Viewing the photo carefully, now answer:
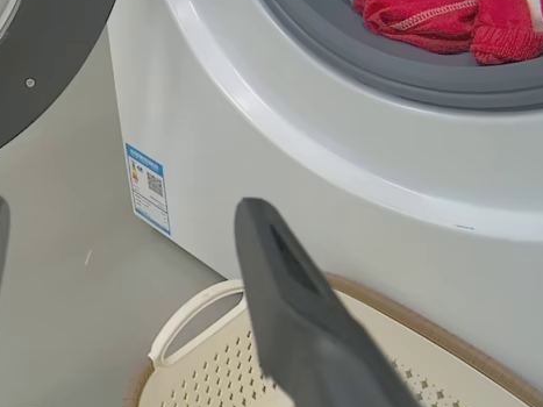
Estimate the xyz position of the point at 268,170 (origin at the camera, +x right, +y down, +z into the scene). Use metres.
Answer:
(-0.004, -0.027, 0.492)

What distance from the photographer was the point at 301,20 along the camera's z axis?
0.415m

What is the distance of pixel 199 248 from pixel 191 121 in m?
0.167

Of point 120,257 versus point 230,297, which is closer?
point 230,297

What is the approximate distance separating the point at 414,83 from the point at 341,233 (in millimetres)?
135

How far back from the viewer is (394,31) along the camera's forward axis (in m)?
0.425

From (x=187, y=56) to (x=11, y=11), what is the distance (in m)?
0.164

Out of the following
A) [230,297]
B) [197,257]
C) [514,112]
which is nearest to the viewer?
[514,112]

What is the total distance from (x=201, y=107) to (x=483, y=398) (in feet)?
0.957

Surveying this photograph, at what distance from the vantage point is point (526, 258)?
38.9 centimetres

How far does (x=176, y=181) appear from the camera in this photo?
598 millimetres

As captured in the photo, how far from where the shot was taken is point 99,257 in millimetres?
662

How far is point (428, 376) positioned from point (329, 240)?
4.46 inches

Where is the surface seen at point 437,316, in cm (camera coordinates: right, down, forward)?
(11.0, 7.7, 45.6)

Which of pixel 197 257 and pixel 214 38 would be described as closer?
pixel 214 38

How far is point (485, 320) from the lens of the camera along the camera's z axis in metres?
0.433

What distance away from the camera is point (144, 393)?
39.6cm

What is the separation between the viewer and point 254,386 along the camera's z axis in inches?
20.16

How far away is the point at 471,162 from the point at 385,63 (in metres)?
0.079

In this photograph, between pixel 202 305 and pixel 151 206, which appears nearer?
pixel 202 305

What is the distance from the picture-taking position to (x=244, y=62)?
0.468 meters

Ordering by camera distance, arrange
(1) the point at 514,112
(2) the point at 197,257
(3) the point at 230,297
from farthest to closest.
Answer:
(2) the point at 197,257, (3) the point at 230,297, (1) the point at 514,112

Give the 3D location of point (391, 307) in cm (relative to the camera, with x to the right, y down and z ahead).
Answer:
(8.2, 7.4, 46.7)
